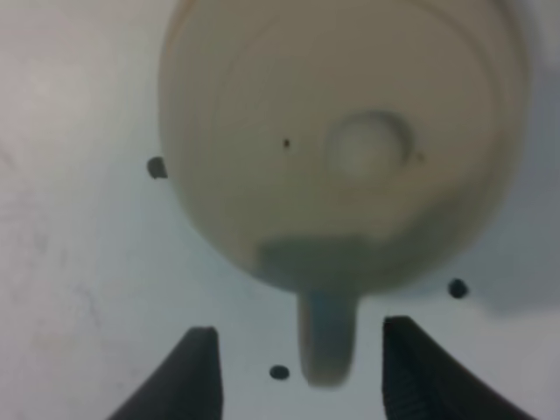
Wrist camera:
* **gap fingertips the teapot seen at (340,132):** 74 mm
